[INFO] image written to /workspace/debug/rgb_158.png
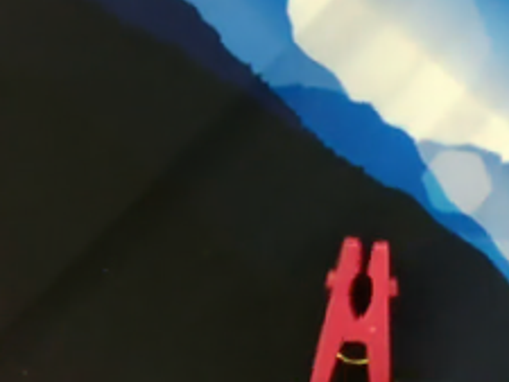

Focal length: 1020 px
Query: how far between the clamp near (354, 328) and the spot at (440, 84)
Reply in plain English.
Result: Looks like 7.4 cm.
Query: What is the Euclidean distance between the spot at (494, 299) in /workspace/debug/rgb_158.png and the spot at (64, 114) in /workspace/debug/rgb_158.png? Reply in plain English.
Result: 13.6 cm or so.
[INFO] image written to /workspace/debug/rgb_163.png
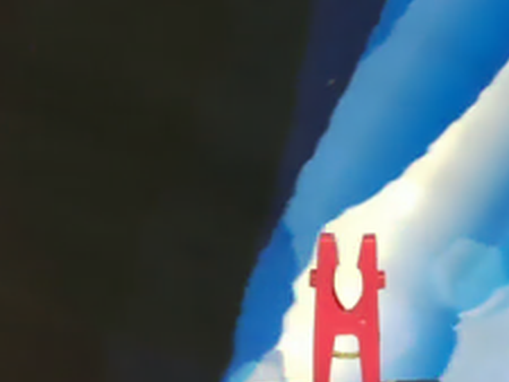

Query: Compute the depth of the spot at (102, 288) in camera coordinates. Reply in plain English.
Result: Close to 35.6 cm.
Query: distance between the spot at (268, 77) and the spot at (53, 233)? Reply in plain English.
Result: They're about 8.9 cm apart.
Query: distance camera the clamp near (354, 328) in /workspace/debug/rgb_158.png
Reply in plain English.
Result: It's about 28.2 cm away.
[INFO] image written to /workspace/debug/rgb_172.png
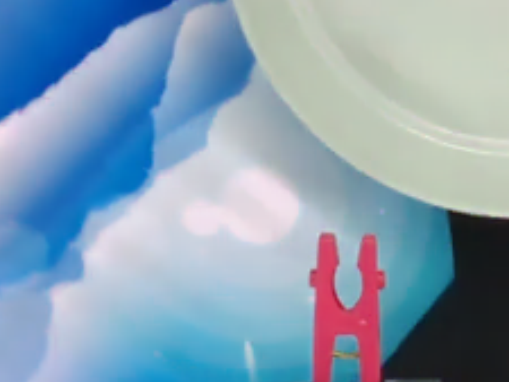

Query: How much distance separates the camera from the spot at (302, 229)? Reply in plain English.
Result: Somewhere near 37.9 cm.
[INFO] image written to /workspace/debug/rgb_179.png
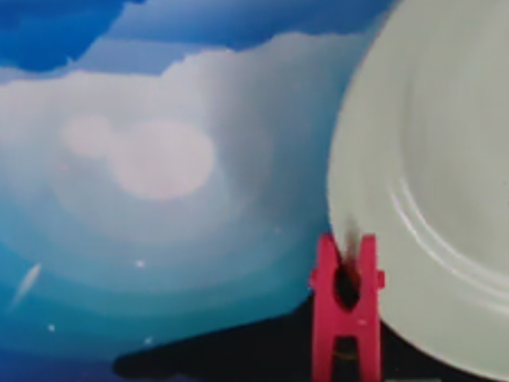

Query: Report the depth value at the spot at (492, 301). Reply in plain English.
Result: I'd say 30.4 cm.
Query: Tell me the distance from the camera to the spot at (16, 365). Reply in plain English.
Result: Maybe 34.5 cm.
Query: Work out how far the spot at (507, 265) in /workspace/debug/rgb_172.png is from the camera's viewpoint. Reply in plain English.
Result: I'd say 37.9 cm.
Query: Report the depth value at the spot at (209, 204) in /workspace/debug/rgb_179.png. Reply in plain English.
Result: About 30.6 cm.
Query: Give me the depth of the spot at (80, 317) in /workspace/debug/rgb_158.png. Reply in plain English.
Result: Close to 30.1 cm.
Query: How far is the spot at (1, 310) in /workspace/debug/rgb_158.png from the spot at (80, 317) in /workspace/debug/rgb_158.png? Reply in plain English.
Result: That's roughly 2.3 cm.
